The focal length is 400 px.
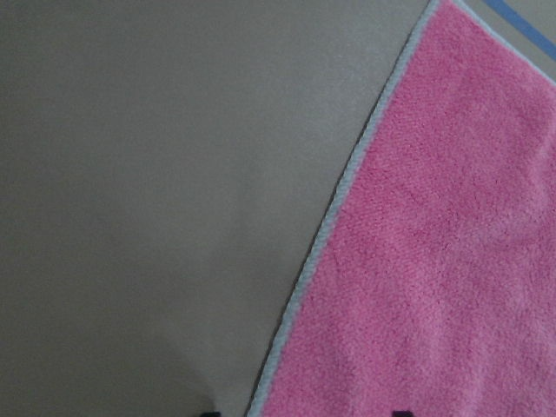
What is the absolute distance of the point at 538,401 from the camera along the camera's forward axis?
204 millimetres

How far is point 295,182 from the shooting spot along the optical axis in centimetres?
17.3

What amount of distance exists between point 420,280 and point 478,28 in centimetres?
14.5

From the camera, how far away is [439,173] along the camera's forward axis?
0.199 metres

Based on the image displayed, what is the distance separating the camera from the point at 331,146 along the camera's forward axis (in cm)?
18.2

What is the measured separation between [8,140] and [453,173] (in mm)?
191

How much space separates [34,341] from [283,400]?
0.092 metres

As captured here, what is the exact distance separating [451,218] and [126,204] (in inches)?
5.87

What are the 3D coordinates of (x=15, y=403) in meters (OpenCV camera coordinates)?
(-0.085, 0.063, 0.129)

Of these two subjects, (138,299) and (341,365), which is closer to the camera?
(138,299)

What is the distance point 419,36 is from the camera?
0.206 metres

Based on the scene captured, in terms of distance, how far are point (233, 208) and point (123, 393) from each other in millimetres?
77

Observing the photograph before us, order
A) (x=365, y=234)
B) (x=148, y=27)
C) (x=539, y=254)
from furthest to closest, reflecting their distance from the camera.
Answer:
(x=539, y=254) → (x=365, y=234) → (x=148, y=27)

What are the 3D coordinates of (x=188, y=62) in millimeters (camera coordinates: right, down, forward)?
(-36, -59, 161)

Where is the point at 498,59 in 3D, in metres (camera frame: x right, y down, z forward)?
(0.123, -0.084, 0.224)

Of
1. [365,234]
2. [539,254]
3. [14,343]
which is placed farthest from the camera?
[539,254]

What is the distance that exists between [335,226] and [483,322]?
0.298ft

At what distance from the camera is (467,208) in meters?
0.202

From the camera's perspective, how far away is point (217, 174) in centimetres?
16.1

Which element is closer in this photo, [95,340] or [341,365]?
[95,340]

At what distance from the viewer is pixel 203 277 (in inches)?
6.12

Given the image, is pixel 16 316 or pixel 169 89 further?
pixel 169 89

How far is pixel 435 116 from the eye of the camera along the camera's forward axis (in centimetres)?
20.3
